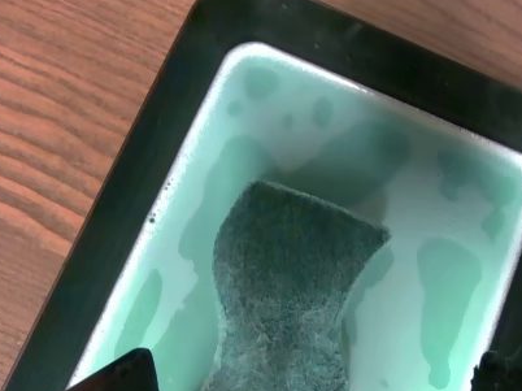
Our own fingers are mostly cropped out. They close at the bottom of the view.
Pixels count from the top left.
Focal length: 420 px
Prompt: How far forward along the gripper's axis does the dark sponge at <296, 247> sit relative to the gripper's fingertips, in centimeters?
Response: About 7.6 cm.

